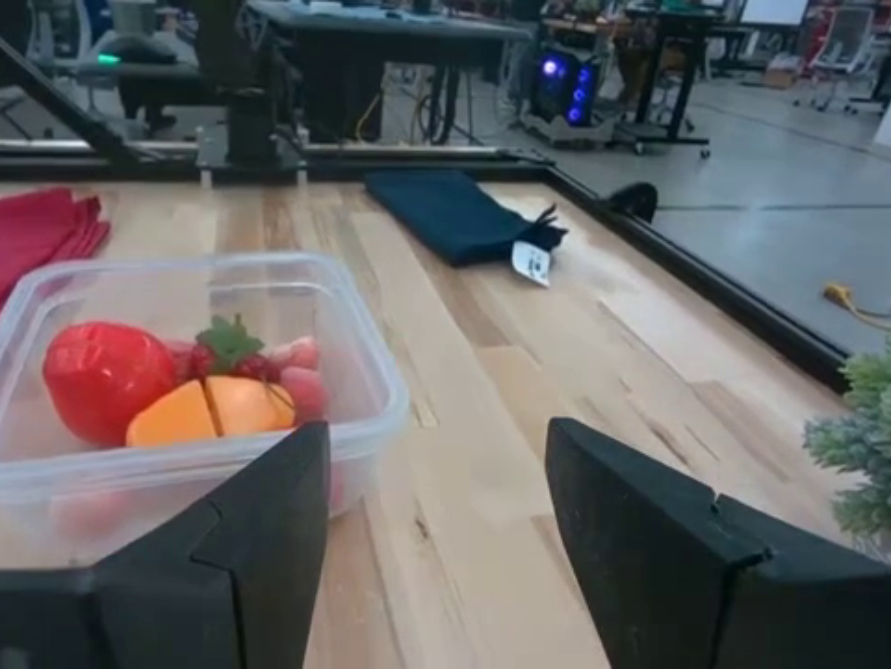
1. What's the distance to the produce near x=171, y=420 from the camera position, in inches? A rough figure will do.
11 inches
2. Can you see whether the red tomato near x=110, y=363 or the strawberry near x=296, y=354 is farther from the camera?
The strawberry
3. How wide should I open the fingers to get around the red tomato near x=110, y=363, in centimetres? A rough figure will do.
6 centimetres
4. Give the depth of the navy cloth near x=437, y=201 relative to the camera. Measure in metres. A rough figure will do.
0.62 metres
